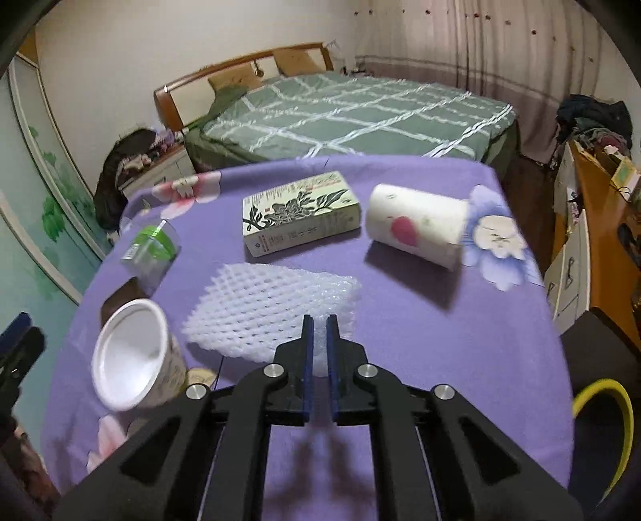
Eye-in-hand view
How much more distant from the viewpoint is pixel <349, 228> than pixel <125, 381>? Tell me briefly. Pixel <349, 228> is farther by 10.3 centimetres.
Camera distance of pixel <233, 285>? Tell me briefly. Roughly 17.6 centimetres from the viewpoint.
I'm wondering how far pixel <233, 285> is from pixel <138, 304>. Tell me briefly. About 9.2 centimetres, straight-line.
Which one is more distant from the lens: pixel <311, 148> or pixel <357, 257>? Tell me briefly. Pixel <311, 148> is further away.
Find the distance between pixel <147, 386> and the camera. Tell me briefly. It's roughly 11.8 centimetres from the lens.
